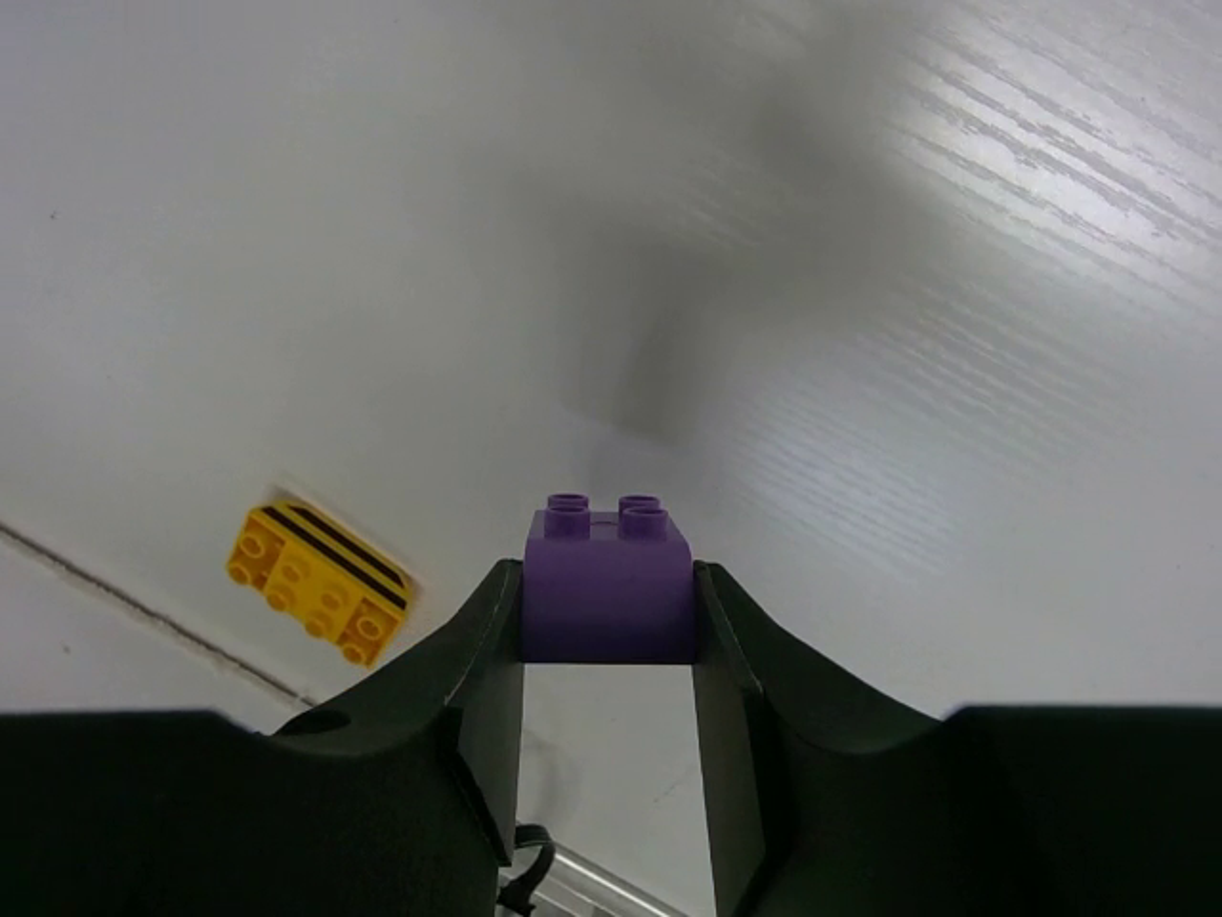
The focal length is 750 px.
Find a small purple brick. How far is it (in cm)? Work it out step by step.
Position in the image: (608, 593)
Edges: (524, 578), (692, 578)
Size in the image = 692 - 524 = 168 px
Physical size ≈ 3.0 cm
Depth = focal length * physical size / size in the image = 750 * 3.0 / 168 = 13.4 cm
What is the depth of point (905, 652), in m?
0.228
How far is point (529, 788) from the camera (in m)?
0.301
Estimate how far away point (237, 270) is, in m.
0.227
